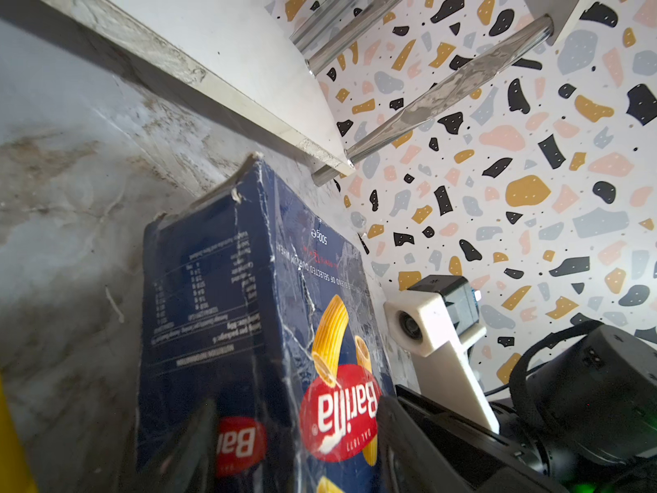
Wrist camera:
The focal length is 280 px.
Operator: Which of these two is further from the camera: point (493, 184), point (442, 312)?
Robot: The more distant is point (493, 184).
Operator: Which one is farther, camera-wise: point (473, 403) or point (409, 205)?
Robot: Point (409, 205) is farther.
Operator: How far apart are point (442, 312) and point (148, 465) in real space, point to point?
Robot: That's roughly 15.3 cm.
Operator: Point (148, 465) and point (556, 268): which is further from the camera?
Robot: That's point (556, 268).
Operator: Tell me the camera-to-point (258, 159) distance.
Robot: Maybe 9.8 cm.
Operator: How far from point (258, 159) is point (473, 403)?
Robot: They're about 18.0 cm apart.
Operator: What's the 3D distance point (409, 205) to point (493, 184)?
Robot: Somewhere around 15.1 cm.
